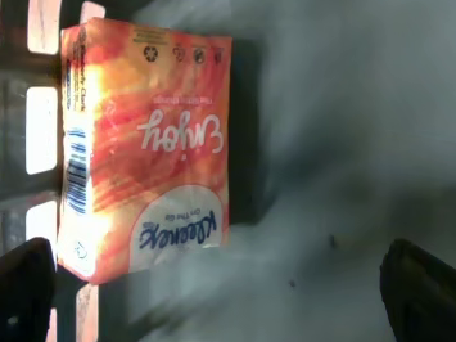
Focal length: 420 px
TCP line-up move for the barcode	left by 1.5 in, up by 0.1 in
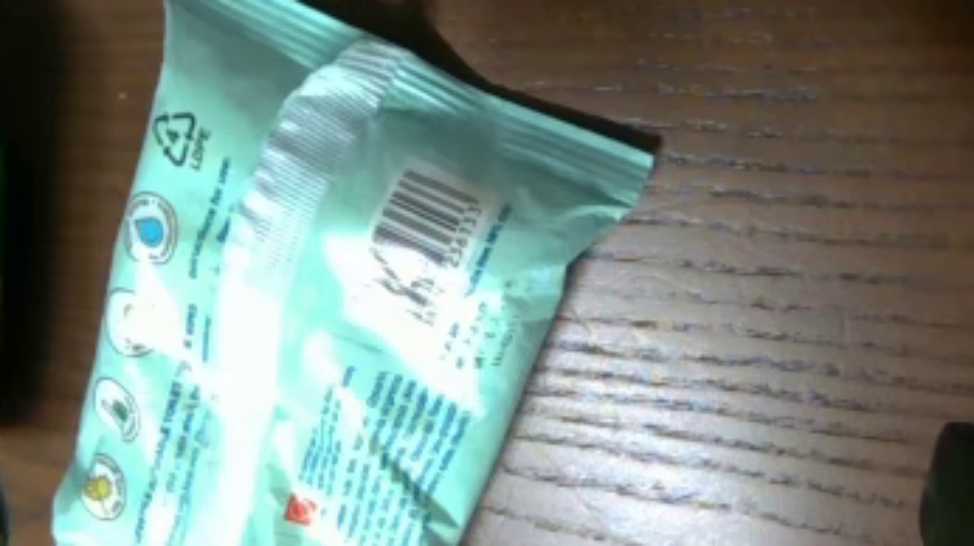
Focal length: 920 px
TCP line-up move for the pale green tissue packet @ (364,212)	left by 0.5 in, up by 0.3 in
